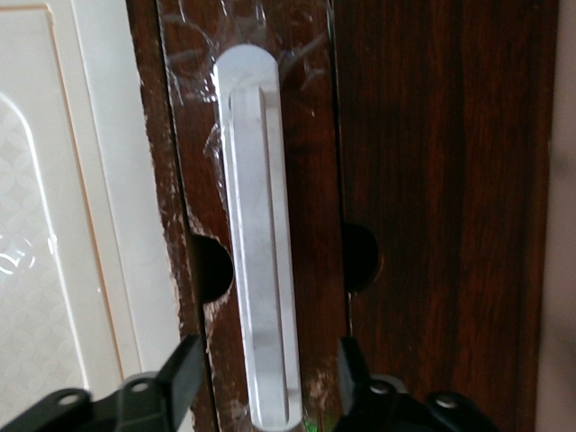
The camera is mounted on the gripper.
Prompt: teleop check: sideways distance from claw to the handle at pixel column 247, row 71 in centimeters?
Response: 0.7 left

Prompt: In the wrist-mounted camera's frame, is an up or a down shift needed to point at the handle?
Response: up

